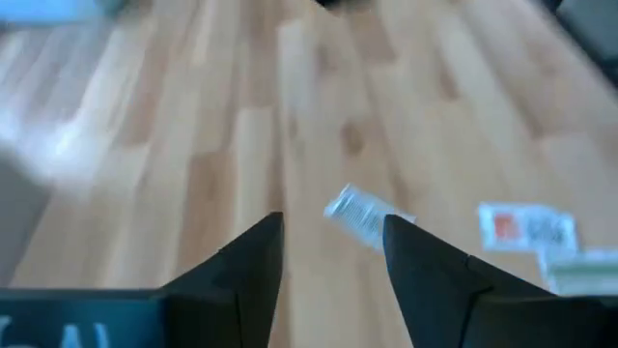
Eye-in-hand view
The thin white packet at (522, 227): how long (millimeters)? 67 mm or so.
